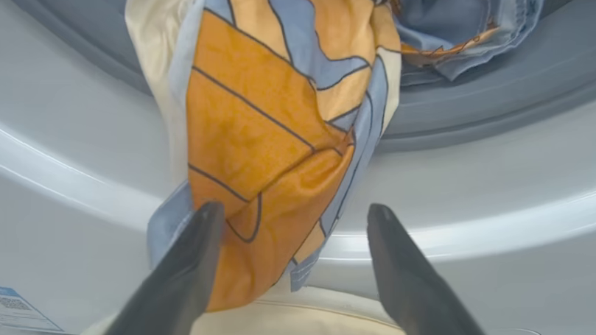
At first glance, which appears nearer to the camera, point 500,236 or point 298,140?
point 298,140

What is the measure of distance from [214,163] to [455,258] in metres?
0.17

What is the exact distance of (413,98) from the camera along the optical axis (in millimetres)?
183

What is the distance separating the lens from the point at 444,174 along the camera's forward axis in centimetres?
20.8

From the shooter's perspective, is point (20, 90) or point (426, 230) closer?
point (20, 90)

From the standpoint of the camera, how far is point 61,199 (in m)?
0.22

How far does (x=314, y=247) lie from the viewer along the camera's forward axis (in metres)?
0.17

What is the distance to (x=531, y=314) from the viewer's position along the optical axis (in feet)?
0.97

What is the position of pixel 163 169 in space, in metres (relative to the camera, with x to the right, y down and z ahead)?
(-0.081, 0.002, 0.219)

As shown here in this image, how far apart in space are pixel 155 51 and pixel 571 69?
6.97 inches

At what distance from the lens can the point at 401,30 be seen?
7.57 inches

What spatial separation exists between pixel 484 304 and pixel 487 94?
0.19m

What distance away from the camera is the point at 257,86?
14.2cm

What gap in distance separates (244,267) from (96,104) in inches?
4.48

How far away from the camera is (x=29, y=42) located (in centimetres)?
16.1

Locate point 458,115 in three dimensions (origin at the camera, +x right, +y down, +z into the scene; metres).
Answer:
(0.078, -0.025, 0.177)
